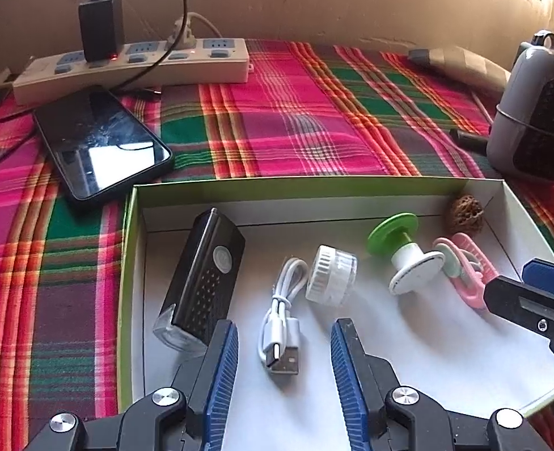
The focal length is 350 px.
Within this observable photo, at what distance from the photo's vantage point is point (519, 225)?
0.200 meters

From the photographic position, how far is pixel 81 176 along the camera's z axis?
8.05 inches

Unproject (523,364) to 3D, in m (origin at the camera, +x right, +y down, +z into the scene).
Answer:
(0.145, 0.080, 0.156)

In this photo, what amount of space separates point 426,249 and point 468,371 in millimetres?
81

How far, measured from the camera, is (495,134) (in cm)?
26.9

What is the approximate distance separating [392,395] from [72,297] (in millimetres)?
159

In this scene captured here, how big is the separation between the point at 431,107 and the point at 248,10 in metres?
0.283

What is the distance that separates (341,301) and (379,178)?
76mm

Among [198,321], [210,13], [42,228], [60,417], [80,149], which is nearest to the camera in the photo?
[60,417]

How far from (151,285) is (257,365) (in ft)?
0.218

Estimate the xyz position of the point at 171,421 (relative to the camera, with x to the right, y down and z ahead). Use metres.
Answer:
(-0.025, 0.046, 0.070)

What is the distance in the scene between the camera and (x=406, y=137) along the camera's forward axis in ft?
0.969

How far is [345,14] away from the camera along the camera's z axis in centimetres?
45.6

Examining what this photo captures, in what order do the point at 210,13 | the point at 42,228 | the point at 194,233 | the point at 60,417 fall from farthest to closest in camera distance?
the point at 210,13
the point at 42,228
the point at 194,233
the point at 60,417

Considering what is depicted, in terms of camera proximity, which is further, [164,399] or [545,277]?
[545,277]

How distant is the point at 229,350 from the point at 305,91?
294 millimetres

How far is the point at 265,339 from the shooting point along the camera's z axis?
145 mm

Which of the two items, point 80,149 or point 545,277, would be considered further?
point 80,149

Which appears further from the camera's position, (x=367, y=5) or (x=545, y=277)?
(x=367, y=5)

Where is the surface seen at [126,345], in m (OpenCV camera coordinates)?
(-0.057, 0.044, 0.118)

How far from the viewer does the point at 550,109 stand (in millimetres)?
222

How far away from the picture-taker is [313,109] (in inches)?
12.20

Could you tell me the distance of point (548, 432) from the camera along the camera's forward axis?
126 mm
